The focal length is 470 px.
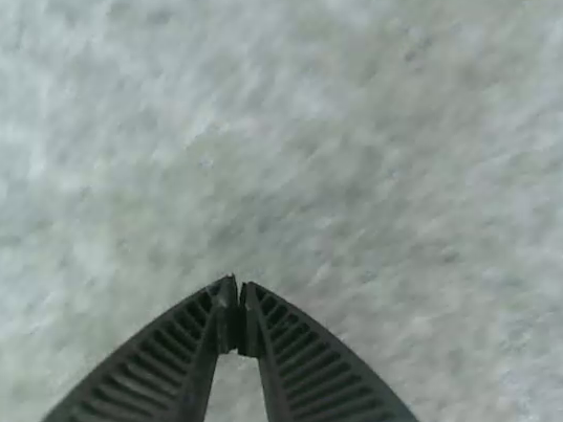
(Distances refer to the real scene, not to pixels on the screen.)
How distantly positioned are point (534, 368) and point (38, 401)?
0.487 feet

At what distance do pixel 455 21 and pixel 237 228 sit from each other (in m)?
0.085

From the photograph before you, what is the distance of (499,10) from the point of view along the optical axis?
0.461 feet

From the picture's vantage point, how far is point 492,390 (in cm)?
15.2

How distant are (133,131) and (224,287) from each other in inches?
1.89

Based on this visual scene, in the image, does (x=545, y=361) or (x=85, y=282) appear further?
(x=545, y=361)

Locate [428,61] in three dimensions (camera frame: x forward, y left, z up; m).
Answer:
(0.138, -0.042, 0.043)

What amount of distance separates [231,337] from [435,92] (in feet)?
0.293

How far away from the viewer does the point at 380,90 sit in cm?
13.7

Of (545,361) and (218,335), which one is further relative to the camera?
(545,361)

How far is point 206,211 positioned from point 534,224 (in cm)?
10.0

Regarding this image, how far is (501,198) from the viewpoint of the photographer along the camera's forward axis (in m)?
0.147

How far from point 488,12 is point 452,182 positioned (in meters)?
0.050

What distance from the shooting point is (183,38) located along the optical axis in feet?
0.412

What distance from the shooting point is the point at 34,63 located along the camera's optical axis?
0.390ft

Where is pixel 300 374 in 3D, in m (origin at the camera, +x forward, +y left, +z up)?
(0.095, -0.004, -0.033)

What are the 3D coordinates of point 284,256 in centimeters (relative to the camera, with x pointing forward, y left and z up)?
(13.6, -0.1, -1.3)

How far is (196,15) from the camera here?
12.6 cm

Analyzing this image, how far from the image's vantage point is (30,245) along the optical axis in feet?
0.402

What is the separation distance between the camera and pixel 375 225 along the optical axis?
0.140 meters

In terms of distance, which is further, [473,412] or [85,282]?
[473,412]
